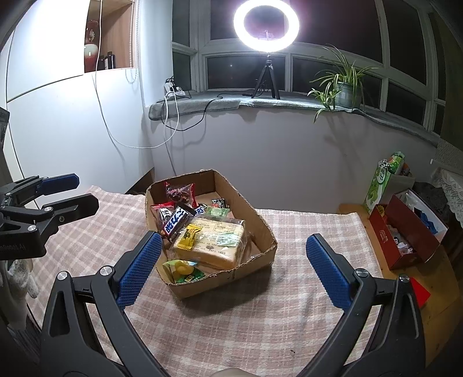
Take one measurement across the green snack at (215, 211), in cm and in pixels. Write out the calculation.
True size ≈ 4.6 cm
Edge pixels: (205, 210), (228, 213)
Apparent size = √((228 - 205)² + (213 - 210)²) = 23 px
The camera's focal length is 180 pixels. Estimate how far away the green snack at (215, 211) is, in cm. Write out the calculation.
Distance from the camera = focal length · true size / apparent size = 180 · 4.6 / 23 = 36.0 cm
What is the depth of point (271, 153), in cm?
71.7
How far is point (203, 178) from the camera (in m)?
0.42
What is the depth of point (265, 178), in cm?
78.1
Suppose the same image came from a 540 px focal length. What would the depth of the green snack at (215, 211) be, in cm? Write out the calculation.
Distance from the camera = focal length · true size / apparent size = 540 · 4.6 / 23 = 108.0 cm
